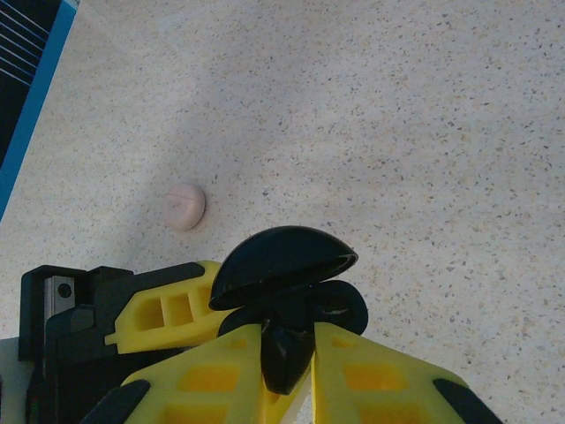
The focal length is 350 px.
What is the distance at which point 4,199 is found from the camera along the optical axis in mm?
564

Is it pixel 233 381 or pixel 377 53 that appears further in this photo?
pixel 377 53

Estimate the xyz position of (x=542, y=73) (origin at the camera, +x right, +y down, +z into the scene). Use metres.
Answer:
(0.190, -0.104, 0.251)

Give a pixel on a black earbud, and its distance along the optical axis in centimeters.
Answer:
(284, 358), 8.5 centimeters

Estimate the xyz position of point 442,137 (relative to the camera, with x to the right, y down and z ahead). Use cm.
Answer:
(12.5, -6.1, 26.9)

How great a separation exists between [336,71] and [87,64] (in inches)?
16.84

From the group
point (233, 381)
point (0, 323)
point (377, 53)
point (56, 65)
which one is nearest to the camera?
point (233, 381)

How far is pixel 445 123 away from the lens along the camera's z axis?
10.70 inches

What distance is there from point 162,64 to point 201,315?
432mm

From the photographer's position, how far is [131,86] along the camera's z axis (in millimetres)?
471

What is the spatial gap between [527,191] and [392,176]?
0.302 ft

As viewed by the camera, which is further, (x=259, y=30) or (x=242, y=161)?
(x=259, y=30)

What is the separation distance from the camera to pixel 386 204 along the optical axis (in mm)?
274

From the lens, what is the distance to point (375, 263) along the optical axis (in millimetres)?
266

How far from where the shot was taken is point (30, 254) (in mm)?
467

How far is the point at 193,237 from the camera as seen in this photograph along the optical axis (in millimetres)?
350

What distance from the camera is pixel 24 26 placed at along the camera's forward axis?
61.6 centimetres

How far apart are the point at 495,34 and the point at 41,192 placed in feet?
1.901
